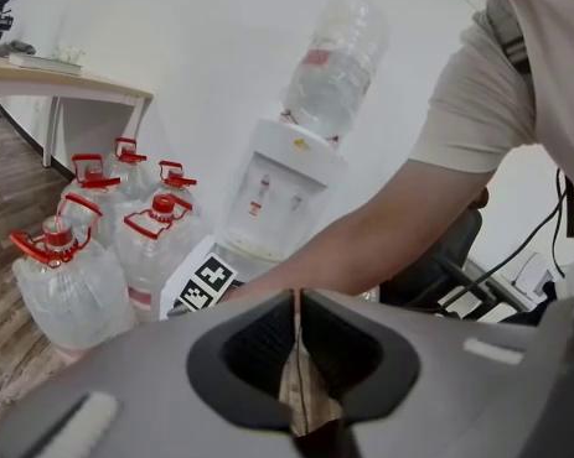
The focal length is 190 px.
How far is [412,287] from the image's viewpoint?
733 millimetres

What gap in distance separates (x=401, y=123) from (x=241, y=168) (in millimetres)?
728

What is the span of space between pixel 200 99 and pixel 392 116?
0.852 meters

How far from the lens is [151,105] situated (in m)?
0.656

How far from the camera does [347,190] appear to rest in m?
0.821

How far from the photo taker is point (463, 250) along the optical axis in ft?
2.593

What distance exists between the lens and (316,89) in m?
0.449

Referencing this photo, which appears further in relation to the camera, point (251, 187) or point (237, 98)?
point (237, 98)

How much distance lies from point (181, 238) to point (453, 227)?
1160mm

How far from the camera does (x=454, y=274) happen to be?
17.06 inches

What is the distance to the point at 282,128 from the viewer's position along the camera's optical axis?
0.460 meters

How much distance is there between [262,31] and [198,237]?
0.875 metres

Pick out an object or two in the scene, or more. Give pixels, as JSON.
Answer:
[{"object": "upturned clear bottle", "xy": [331, 72]}, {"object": "white water dispenser", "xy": [283, 176]}]

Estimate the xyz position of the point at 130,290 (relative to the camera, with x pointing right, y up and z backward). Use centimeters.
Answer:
(-46.3, -19.7, -46.7)

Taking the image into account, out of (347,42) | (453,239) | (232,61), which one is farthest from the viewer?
(453,239)

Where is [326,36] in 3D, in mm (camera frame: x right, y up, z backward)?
(117, 566, -377)

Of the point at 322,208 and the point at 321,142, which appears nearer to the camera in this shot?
the point at 321,142

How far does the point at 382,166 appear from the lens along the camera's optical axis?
2.515 ft
